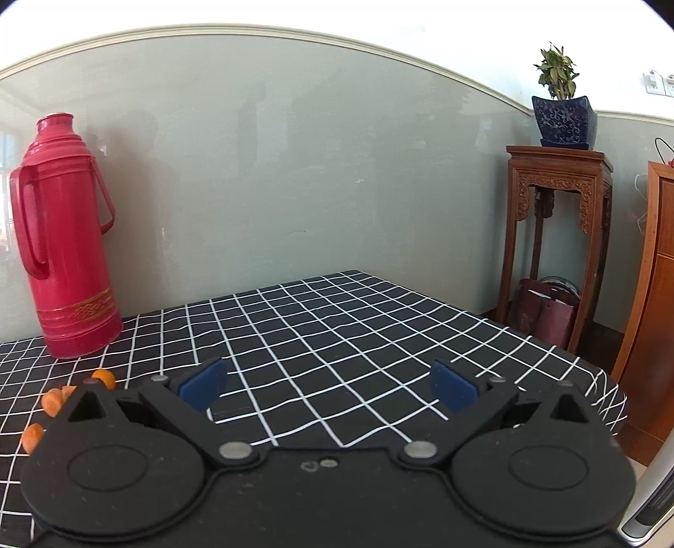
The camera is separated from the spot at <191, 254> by 53.8 cm.
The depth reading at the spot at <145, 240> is 48.9 cm.
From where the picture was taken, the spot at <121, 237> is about 46.5 cm away.
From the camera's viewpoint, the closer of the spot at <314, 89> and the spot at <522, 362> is the spot at <522, 362>.
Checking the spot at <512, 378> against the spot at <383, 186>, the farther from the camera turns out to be the spot at <383, 186>.
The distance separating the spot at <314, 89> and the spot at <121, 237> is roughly 48.1 cm.
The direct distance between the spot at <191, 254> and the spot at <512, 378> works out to 54.0 cm.
